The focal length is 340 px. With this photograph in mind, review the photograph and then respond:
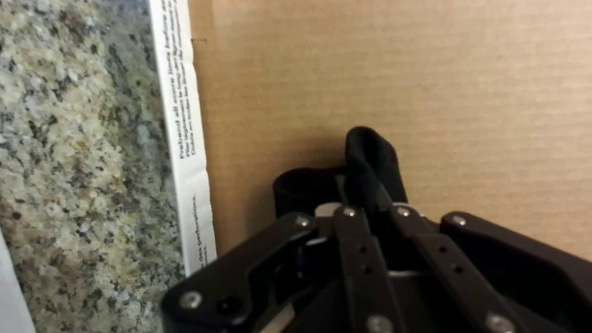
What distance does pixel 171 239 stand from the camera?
212 mm

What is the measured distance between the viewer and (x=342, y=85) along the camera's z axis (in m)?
0.187

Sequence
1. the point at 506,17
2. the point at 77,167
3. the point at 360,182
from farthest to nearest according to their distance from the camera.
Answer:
1. the point at 77,167
2. the point at 506,17
3. the point at 360,182

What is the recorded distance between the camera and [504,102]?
0.186 meters

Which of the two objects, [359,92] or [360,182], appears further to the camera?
[359,92]

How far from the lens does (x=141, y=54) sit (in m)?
0.189

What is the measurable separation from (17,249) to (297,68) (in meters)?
0.209

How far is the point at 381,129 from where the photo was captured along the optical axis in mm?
191

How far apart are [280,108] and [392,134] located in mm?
65

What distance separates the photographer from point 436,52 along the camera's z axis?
18.2 centimetres

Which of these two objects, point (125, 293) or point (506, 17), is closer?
point (506, 17)

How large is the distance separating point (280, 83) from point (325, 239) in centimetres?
10.0

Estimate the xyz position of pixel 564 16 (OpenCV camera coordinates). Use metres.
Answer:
(0.138, -0.078, 0.176)

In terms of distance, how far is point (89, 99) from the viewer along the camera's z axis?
0.195 metres

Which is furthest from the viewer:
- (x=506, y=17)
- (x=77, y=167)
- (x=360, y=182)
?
(x=77, y=167)

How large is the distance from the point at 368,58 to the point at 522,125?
3.68 inches

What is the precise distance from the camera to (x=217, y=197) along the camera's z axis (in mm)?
202

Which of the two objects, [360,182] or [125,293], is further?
[125,293]

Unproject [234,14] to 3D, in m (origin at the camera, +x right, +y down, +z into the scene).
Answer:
(-0.034, -0.082, 0.181)

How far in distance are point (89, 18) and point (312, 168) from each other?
14.9cm

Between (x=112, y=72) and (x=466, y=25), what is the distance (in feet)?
0.642

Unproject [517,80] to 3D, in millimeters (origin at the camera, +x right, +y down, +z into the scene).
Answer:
(119, -47, 183)

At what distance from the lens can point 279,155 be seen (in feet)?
0.643
